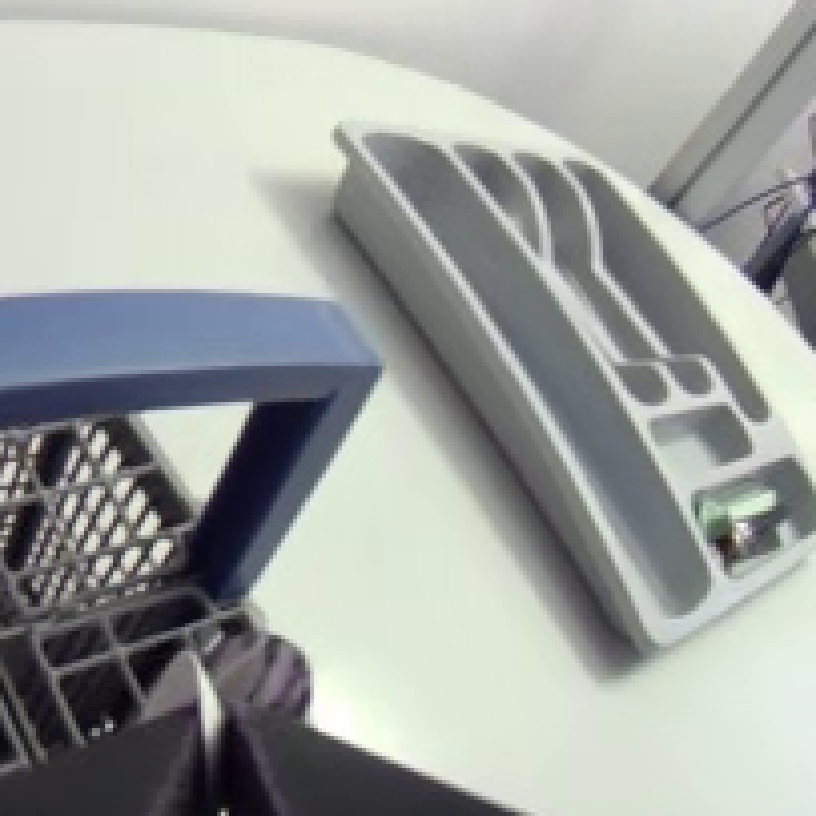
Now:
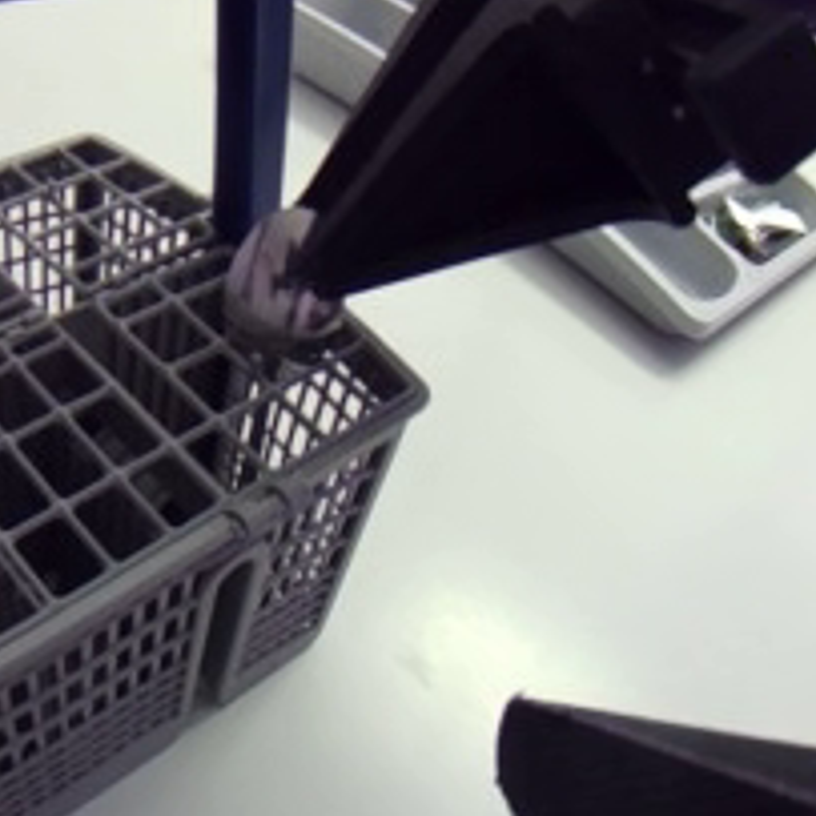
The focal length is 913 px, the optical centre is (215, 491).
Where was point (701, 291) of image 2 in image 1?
[670, 600]
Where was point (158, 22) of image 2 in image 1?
[218, 110]
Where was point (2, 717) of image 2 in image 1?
out of view
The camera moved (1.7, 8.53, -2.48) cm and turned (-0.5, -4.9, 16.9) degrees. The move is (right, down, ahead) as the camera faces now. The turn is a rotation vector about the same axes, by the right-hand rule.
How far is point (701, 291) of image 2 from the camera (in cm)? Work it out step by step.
Match in image 1: (670, 600)
Lens distortion: too large to triangulate
Estimated depth ≈ 47.0 cm
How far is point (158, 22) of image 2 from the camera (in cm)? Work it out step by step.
Match in image 1: (218, 110)
Lens distortion: too large to triangulate
Estimated depth ≈ 62.5 cm
